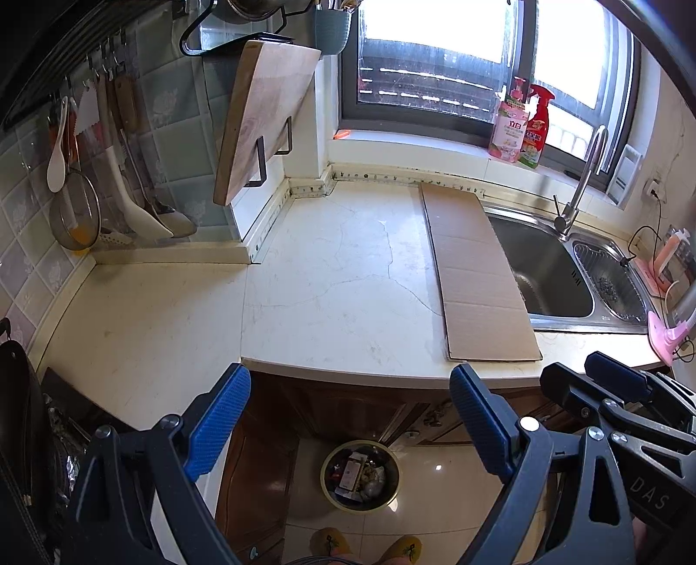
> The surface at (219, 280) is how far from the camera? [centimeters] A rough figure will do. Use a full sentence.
The z-distance from the camera to the surface at (219, 280) is 44 cm.
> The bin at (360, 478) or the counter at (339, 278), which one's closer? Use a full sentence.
Measured from the camera, the closer of the counter at (339, 278) and the bin at (360, 478) is the counter.
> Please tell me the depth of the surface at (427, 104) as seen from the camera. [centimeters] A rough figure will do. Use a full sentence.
The estimated depth of the surface at (427, 104) from the camera is 65 cm.
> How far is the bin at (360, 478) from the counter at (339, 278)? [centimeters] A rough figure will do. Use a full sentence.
The distance from the bin at (360, 478) to the counter at (339, 278) is 72 cm.
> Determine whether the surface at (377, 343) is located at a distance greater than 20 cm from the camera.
yes
